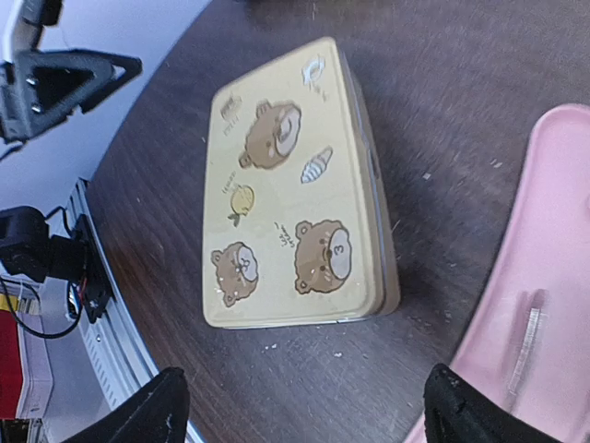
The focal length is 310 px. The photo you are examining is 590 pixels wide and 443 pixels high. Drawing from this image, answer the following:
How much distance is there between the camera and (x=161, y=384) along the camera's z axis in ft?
0.26

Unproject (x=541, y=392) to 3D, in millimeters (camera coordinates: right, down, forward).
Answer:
(137, 98, 121)

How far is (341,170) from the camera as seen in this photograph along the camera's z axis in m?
0.17

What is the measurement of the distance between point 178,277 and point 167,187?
0.359 ft

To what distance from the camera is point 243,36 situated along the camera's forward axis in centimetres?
35.1

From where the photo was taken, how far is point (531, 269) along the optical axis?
145 mm

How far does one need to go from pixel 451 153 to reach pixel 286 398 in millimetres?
206

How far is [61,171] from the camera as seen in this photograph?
47.8 centimetres

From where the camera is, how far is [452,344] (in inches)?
6.29

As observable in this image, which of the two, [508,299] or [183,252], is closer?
[508,299]

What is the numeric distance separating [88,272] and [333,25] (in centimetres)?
44.7

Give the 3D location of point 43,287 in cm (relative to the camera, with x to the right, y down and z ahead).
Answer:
(-55.1, 14.6, 50.6)

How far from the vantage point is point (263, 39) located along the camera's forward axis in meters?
0.33

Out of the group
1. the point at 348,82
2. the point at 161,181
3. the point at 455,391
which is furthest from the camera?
the point at 161,181

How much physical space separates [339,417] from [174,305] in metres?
0.19

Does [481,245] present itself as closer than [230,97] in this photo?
Yes

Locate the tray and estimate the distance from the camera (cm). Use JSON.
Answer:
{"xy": [544, 277], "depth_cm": 13.9}

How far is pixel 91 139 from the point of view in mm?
484
